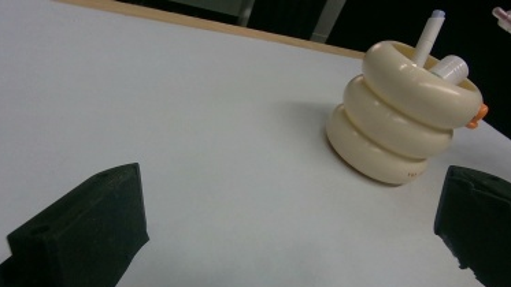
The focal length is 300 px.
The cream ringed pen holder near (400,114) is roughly 96 mm across.
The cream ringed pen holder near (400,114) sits 232 mm from the camera.
